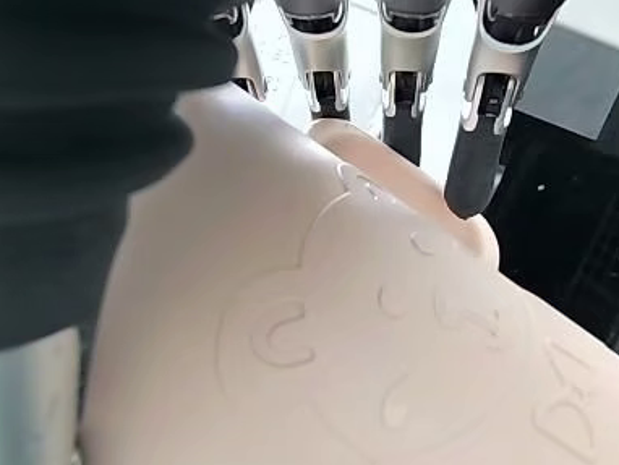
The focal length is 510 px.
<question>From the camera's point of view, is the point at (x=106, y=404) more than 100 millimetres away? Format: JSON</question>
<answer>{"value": false}</answer>
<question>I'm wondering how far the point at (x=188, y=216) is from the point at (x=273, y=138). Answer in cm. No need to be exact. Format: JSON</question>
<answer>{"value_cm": 2}</answer>
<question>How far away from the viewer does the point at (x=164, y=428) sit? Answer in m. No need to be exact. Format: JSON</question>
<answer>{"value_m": 0.08}</answer>
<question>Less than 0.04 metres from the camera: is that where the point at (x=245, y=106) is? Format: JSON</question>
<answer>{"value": false}</answer>
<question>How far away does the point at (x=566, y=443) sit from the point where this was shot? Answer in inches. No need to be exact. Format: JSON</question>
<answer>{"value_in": 3}</answer>
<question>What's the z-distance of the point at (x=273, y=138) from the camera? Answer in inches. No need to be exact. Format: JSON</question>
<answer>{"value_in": 4}</answer>
